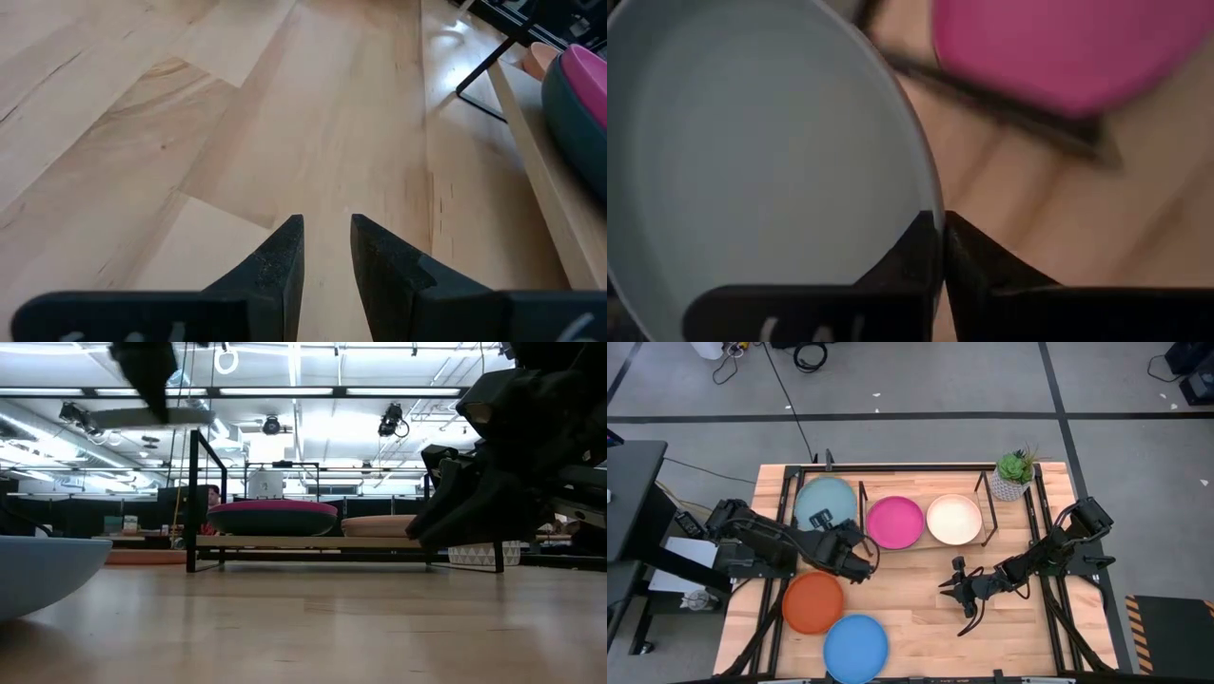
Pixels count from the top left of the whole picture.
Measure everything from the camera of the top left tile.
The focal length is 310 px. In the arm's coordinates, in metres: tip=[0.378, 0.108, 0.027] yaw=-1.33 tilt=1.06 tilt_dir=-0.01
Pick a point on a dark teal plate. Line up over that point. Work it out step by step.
Dark teal plate: pixel (574, 113)
Going straight down, the gripper lands at: (289, 263)
Offset right in the picture ~ 0.145 m
Offset up in the picture ~ 0.084 m
Picture right, in the arm's axes = (cos(yaw), sin(yaw)) = (cos(-1.33), sin(-1.33)) = (0.238, -0.971)
Picture up, in the arm's axes = (-sin(yaw), cos(yaw)) = (0.971, 0.238)
Move = offset right * picture right + offset up * picture up = 0.145 * (0.238, -0.971) + 0.084 * (0.971, 0.238) = (0.116, -0.121) m
Target = tip + move = (0.378, 0.108) + (0.116, -0.121) = (0.494, -0.013) m
Length of the move = sqrt(0.116**2 + (-0.121)**2) = 0.168 m
Lined up before the move (within 0.02 m)? 0.168 >= 0.02, so no
